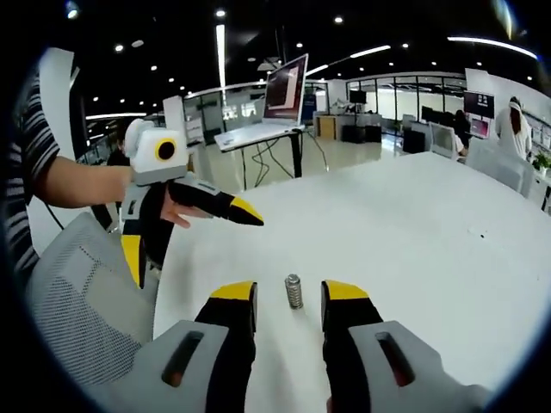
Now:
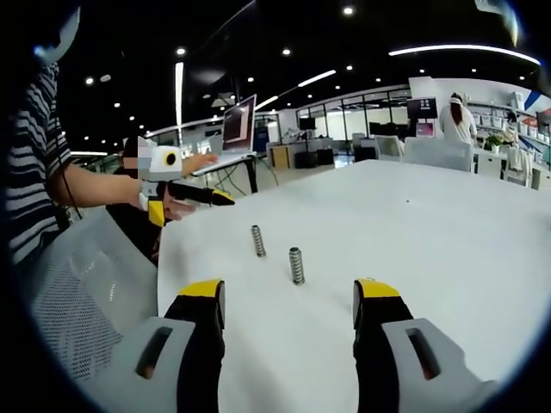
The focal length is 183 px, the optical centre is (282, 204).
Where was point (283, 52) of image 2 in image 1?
[335, 19]
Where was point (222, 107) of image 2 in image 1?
[269, 72]
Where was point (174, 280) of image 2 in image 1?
[174, 315]
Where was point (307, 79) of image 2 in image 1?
[360, 51]
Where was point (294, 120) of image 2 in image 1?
[343, 92]
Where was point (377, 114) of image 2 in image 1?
[429, 99]
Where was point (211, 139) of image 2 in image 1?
[256, 102]
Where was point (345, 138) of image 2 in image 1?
[395, 117]
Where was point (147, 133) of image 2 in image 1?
[189, 94]
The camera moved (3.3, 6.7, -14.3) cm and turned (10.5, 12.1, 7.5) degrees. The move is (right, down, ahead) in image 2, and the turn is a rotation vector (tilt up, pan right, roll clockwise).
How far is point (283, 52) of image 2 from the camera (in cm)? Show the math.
Same point in image 1: (335, 19)
Lens distortion: too large to triangulate
Depth by eye ≈ 281.0 cm
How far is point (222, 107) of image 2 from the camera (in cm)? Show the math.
Same point in image 1: (269, 72)
Lens distortion: too large to triangulate
Depth by eye ≈ 492.1 cm
